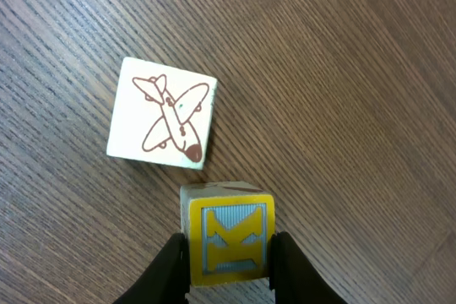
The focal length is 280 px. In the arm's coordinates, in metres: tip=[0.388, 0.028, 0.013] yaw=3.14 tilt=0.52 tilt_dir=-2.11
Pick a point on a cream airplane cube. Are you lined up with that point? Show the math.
Cream airplane cube: pixel (163, 113)
Going straight down, the gripper lands at: (228, 249)
Gap right in the image ≈ -0.022 m
Gap up in the image ≈ 0.046 m
Image right, in the arm's axes = (cos(yaw), sin(yaw)) = (cos(3.14), sin(3.14)) = (-1.000, 0.002)
Image up, in the arm's axes = (-sin(yaw), cos(yaw)) = (-0.002, -1.000)
Move = gap right × image right + gap up × image up = -0.022 × (-1.000, 0.002) + 0.046 × (-0.002, -1.000) = (0.022, -0.046) m
Goal = tip + move = (0.388, 0.028) + (0.022, -0.046) = (0.410, -0.018) m
Length of the move = √(0.022² + (-0.046)²) = 0.051 m
Lined up (within 0.02 m)? 0.051 ≥ 0.02, so no
